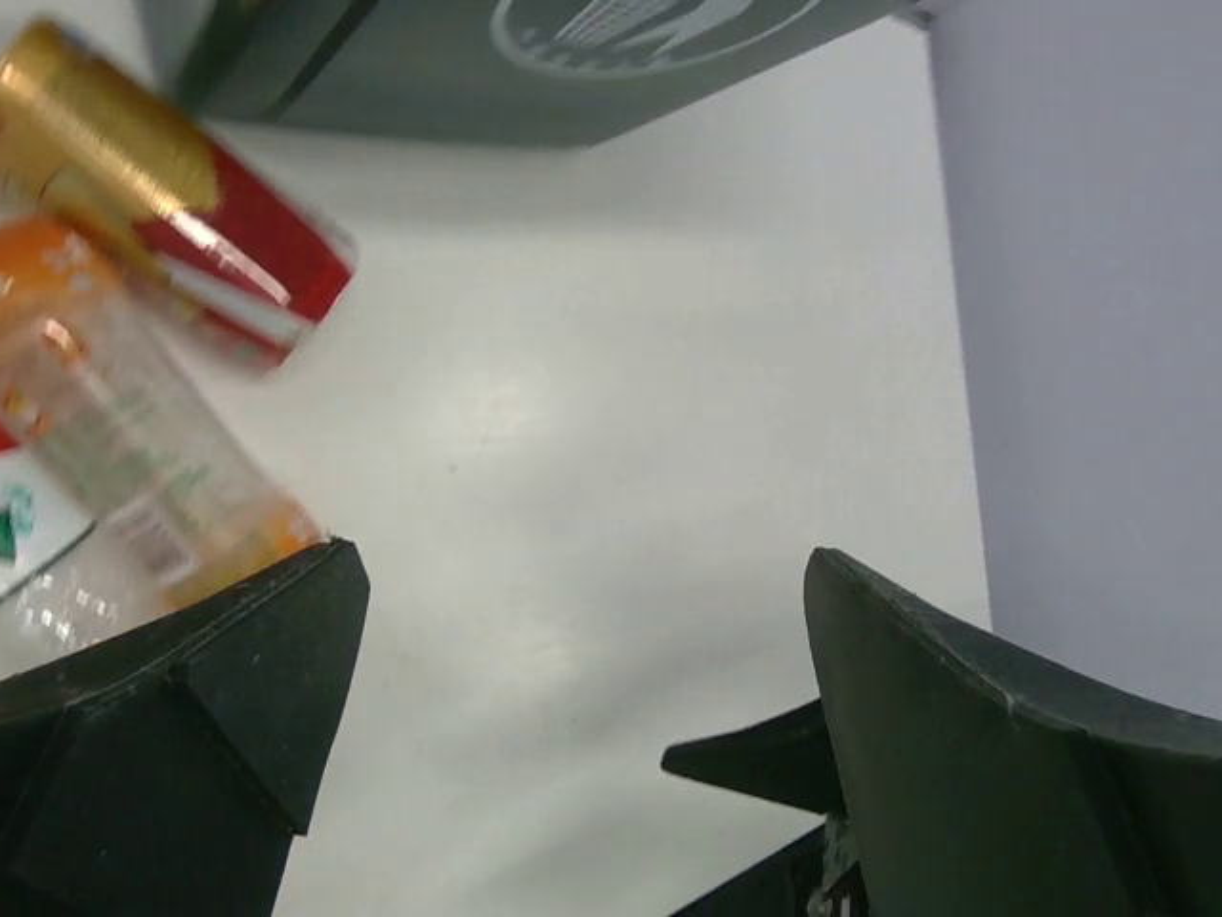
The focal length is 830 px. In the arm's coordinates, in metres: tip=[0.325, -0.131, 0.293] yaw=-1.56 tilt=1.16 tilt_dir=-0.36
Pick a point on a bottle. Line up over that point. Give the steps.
Bottle: pixel (52, 123)
Spot straight below the gripper: (196, 570)
Error right in the image ≈ -0.074 m
Error up in the image ≈ 0.158 m
Image right, in the arm's axes = (cos(yaw), sin(yaw)) = (cos(-1.56), sin(-1.56)) = (0.011, -1.000)
Image up, in the arm's axes = (-sin(yaw), cos(yaw)) = (1.000, 0.011)
Move = error right · image right + error up · image up = -0.074 · (0.011, -1.000) + 0.158 · (1.000, 0.011) = (0.157, 0.076) m
Goal = tip + move = (0.325, -0.131) + (0.157, 0.076) = (0.482, -0.055) m
Length of the move = √(0.157² + 0.076²) = 0.174 m
Already lined up (within 0.02 m)? 0.174 ≥ 0.02, so no
